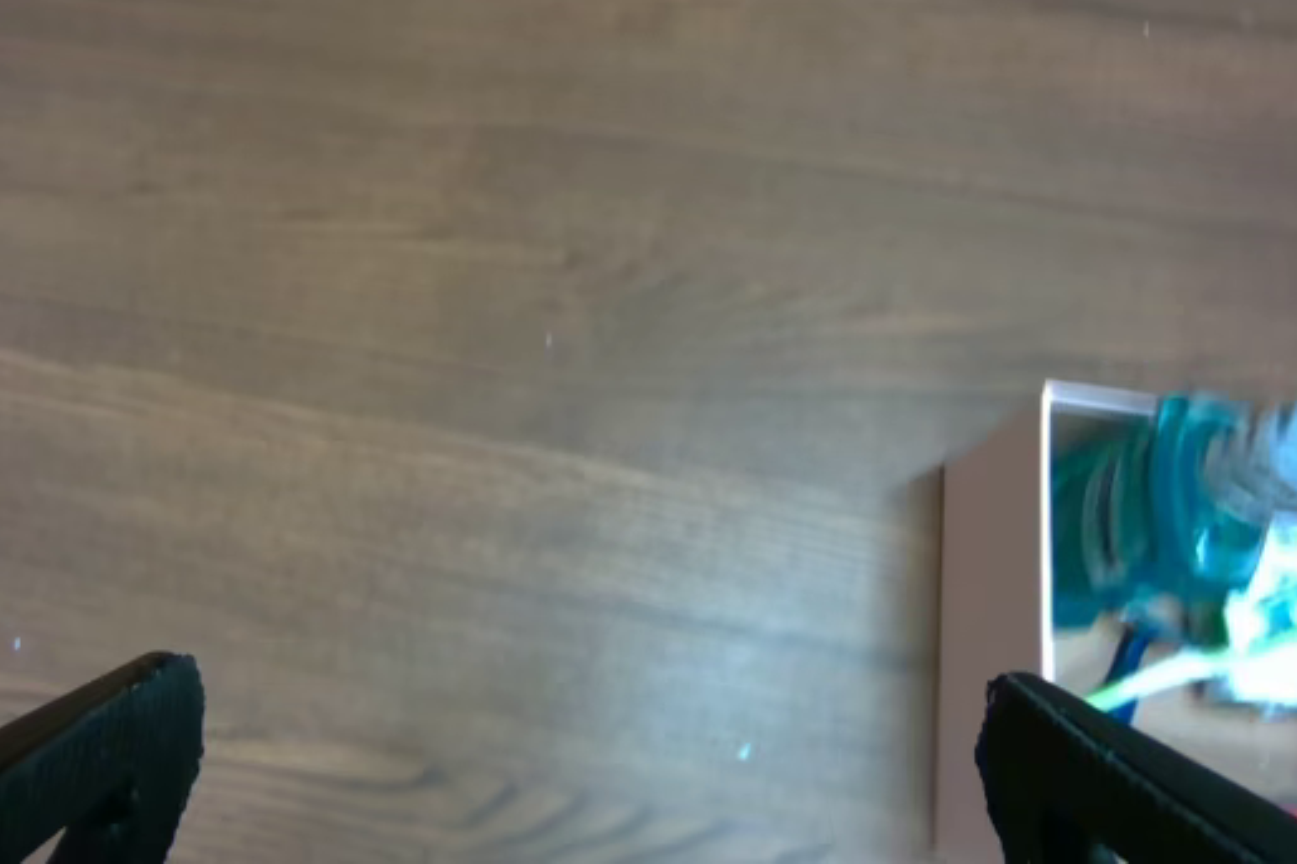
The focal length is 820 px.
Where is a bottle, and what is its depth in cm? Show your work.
Position in the image: (1169, 487)
Endpoints: (1189, 395), (1224, 598)
Size in the image = sqrt((1224 - 1189)^2 + (598 - 395)^2) = 206 px
True size: about 7.4 cm
Depth = focal length * true size / size in the image = 820 * 7.4 / 206 = 29.5 cm
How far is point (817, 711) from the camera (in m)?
0.384
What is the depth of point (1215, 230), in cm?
48.1
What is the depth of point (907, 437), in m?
0.434
